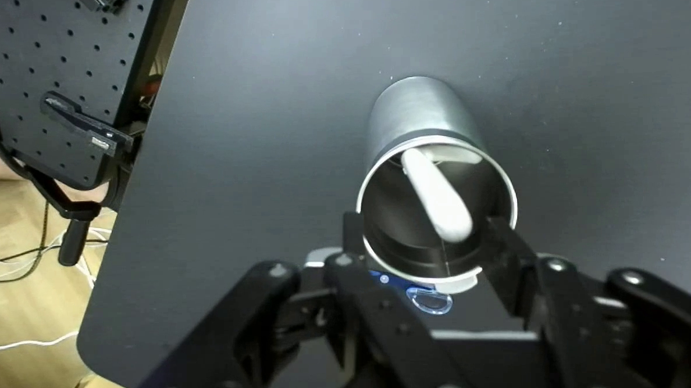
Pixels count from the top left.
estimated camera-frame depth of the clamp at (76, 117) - 465 mm.
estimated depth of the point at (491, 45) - 404 mm.
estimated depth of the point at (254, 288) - 110 mm.
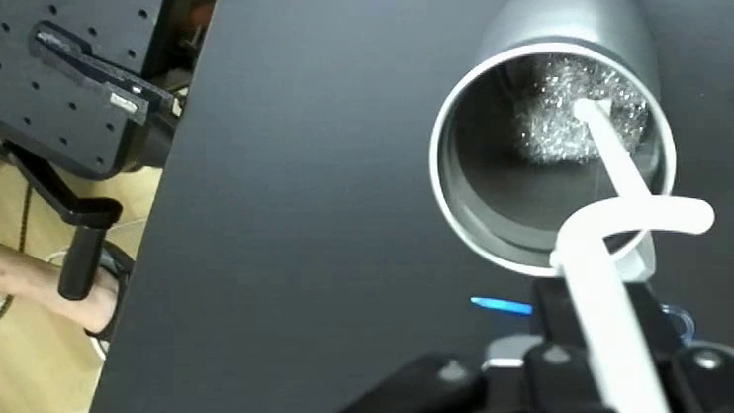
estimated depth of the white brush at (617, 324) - 134 mm.
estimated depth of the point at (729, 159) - 444 mm.
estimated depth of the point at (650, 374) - 122 mm.
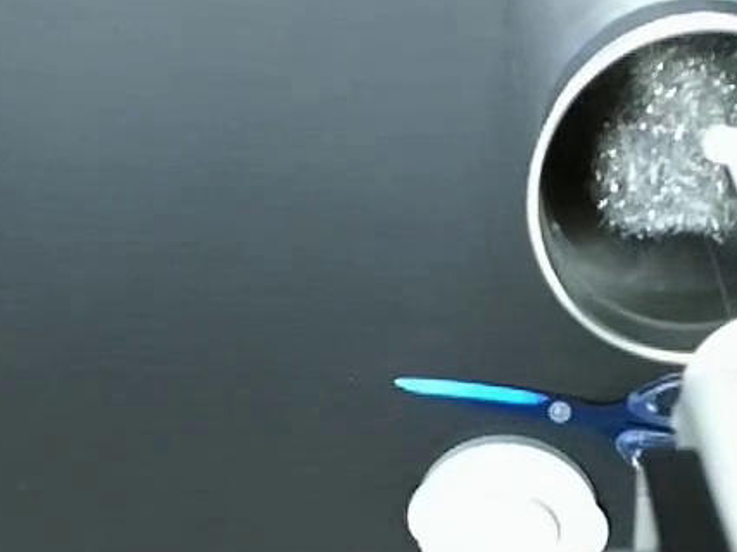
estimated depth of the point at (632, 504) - 593 mm.
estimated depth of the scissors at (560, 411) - 573 mm.
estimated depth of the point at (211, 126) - 542 mm.
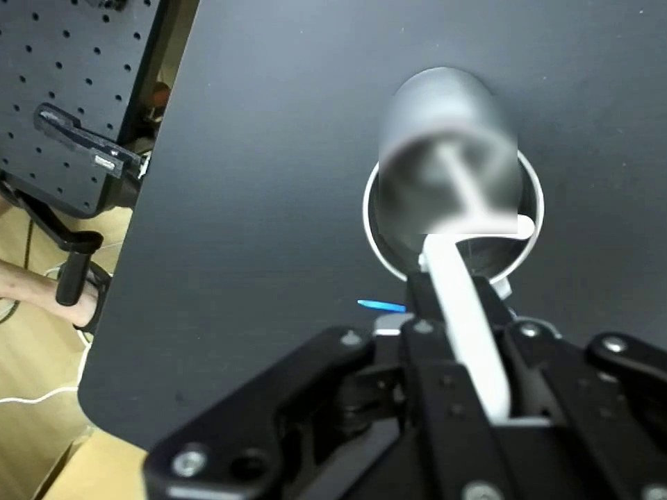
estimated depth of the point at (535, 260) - 481 mm.
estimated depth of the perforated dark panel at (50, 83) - 491 mm.
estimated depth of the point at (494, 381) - 118 mm.
